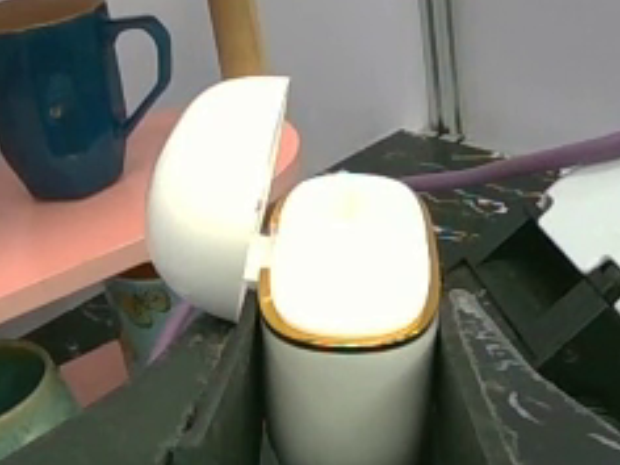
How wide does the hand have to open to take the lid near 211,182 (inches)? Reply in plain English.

I'd estimate 0.6 inches.

